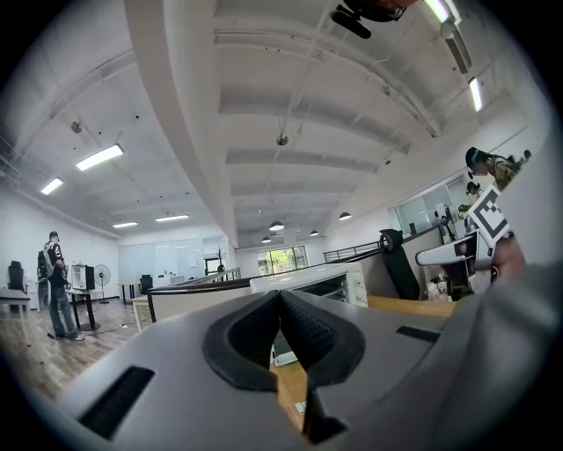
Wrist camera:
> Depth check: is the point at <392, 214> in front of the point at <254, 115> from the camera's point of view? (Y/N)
N
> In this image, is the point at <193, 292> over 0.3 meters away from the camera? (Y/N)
Y
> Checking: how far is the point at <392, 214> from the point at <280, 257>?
5.36 meters
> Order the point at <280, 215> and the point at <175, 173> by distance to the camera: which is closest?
the point at <175, 173>
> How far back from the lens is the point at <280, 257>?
5.97 meters
